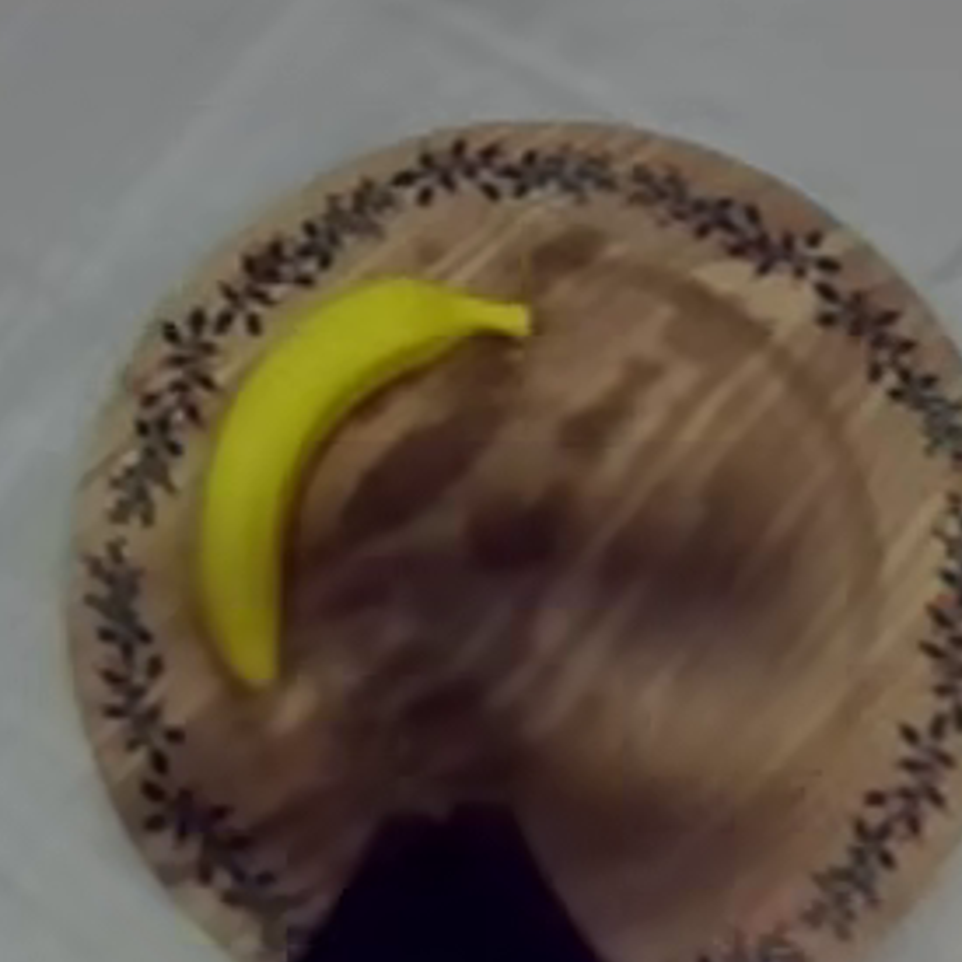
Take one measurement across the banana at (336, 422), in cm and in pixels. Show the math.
Real size ≈ 12.7 cm
Edge pixels: (200, 607), (437, 286)
Size in the image = sqrt((437 - 200)^2 + (607 - 286)^2) = 399 px
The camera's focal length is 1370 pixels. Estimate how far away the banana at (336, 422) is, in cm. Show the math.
Depth = focal length * real size / size in the image = 1370 * 12.7 / 399 = 43.6 cm
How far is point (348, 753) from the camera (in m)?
0.425
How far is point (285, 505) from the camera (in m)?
0.425
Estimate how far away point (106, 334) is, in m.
0.463
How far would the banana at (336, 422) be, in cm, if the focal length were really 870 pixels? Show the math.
Depth = focal length * real size / size in the image = 870 * 12.7 / 399 = 27.7 cm
